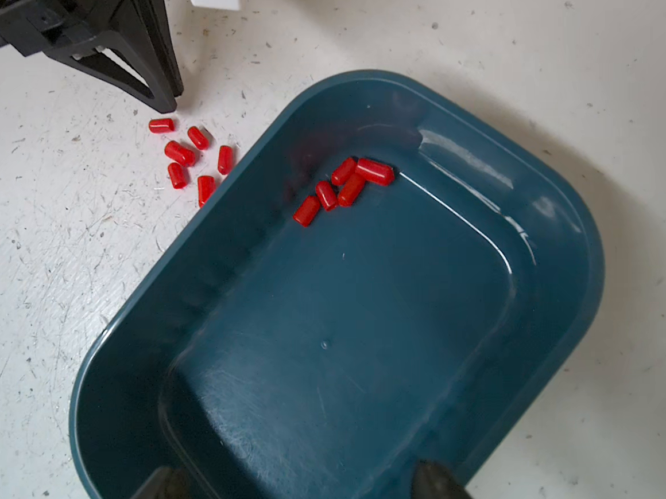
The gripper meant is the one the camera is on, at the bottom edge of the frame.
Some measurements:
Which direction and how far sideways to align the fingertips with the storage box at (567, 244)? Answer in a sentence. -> The lateral offset of the storage box at (567, 244) from the gripper fingertips is 12.8 centimetres right.
